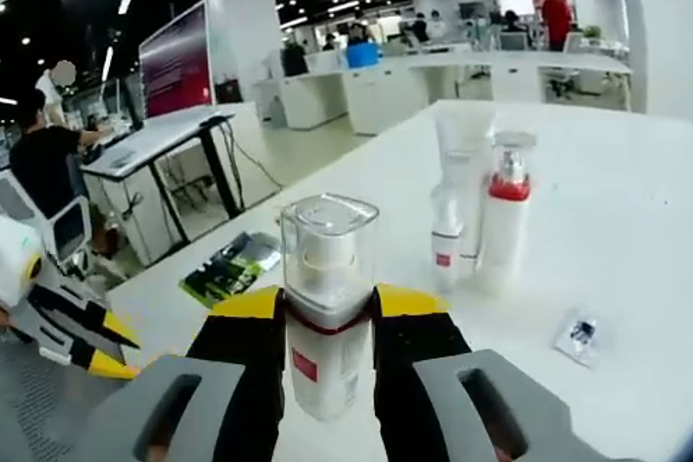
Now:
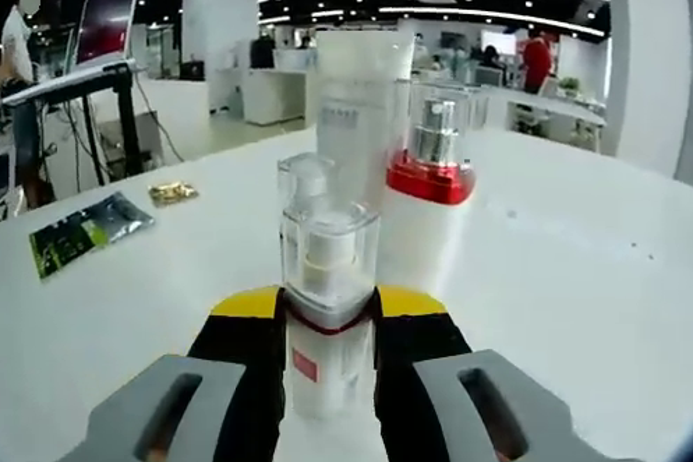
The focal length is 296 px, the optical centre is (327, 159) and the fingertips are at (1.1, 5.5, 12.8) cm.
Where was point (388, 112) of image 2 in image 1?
[485, 153]
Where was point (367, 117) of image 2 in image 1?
[475, 159]
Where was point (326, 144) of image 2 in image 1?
[451, 176]
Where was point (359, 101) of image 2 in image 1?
[469, 150]
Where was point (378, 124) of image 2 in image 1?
[481, 161]
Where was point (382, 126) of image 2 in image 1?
[483, 161]
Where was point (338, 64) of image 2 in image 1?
[452, 131]
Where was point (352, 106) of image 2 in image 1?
[465, 154]
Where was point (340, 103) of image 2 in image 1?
[457, 152]
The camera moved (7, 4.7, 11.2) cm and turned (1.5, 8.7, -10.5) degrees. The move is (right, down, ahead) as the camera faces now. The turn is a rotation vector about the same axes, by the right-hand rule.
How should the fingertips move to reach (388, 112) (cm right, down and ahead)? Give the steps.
Match in image 1: (485, 153)
Lens distortion: too large to triangulate
Depth by eye ≈ 13.4 cm
Right of the camera = (x − centre x) × depth / focal length = (388 − 327) × 13.4 / 296 = 2.8 cm
Down from the camera = (y − centre y) × depth / focal length = (112 − 159) × 13.4 / 296 = -2.1 cm
From the fingertips = (right, down, depth) − fingertips = (2.8, -2.1, 13.4) − (1.1, 5.5, 12.8) = (1.7, -7.6, 0.6) cm
Is that point where the fingertips would close? no
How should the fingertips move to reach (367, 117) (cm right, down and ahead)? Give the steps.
Match in image 1: (475, 159)
Lens distortion: small
With the camera's turn undone = (475, 159) rotated by (-1.5, -8.7, 10.5) degrees = (420, 188)
Shift in y = 188 − 117 = 71 px
Pixels from centre = 188 − 159 = 29 px
Depth = (focal length × move down − pixels from centre × move ahead) / shift = (296 × 4.7 − 29 × 11.2) / 71 = (1391.2 − 324.8) / 71 = 1066.4 / 71 = 15.0 cm
Right of the camera = (x − centre x) × depth / focal length = (367 − 327) × 15.0 / 296 = 2.0 cm
Down from the camera = (y − centre y) × depth / focal length = (117 − 159) × 15.0 / 296 = -2.1 cm
From the fingertips = (right, down, depth) − fingertips = (2.0, -2.1, 15.0) − (1.1, 5.5, 12.8) = (0.9, -7.6, 2.2) cm
Is that point where the fingertips would close? no
